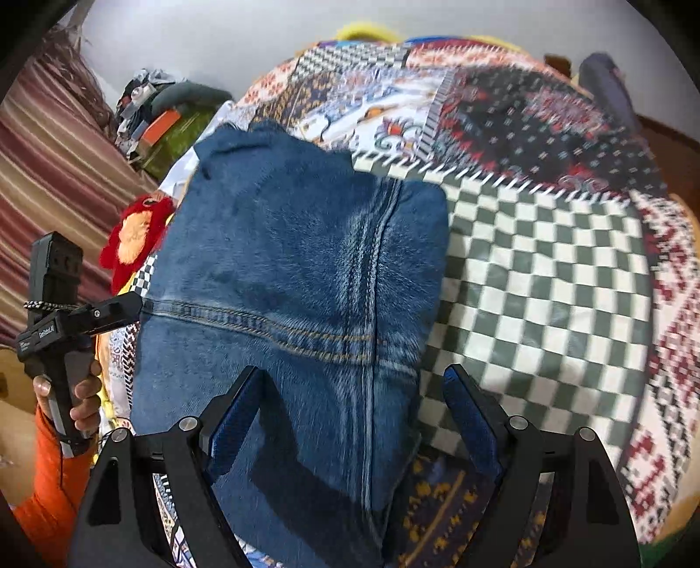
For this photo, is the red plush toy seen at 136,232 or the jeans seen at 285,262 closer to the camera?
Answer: the jeans
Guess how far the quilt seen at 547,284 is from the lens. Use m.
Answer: 0.131 meters
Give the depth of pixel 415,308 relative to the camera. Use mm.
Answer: 116 millimeters
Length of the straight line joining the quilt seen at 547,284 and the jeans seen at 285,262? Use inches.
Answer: 6.0 inches
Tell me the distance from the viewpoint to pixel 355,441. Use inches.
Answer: 4.0 inches
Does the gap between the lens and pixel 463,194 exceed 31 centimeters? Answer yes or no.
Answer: no
